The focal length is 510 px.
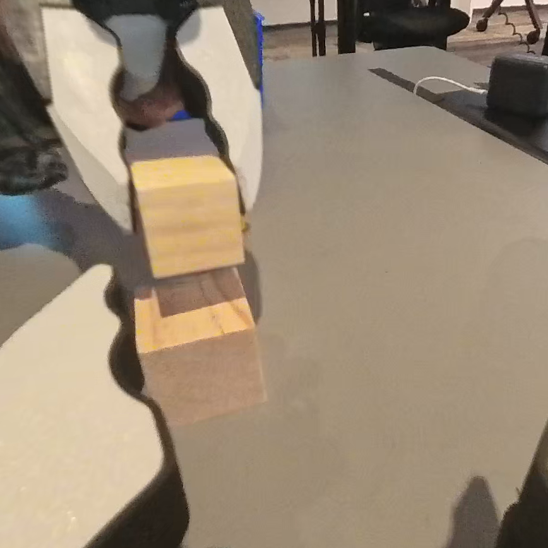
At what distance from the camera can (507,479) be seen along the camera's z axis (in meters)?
0.203

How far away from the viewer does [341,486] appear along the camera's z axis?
213mm

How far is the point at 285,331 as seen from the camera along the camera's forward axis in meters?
0.302

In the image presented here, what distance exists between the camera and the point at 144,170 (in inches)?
8.89

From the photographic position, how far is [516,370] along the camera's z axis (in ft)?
0.829

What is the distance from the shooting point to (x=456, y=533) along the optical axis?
18.8 centimetres

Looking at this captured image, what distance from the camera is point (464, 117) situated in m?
0.589

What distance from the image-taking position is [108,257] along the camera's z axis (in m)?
0.391
